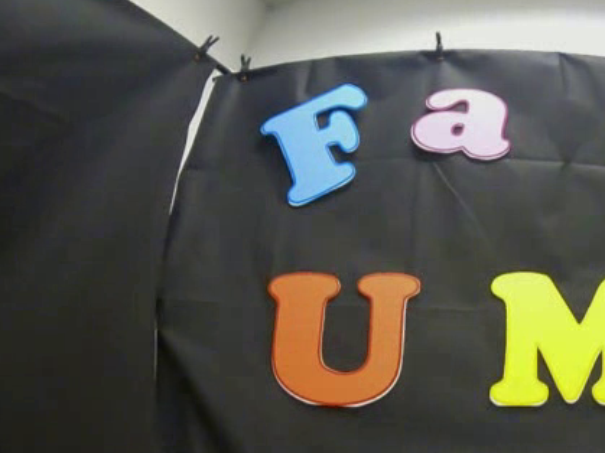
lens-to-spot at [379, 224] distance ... 93.1 cm
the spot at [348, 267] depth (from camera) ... 91.5 cm
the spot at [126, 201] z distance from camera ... 98.6 cm
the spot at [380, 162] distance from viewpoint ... 99.4 cm
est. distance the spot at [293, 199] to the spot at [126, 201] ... 37.7 cm
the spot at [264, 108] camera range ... 117.3 cm
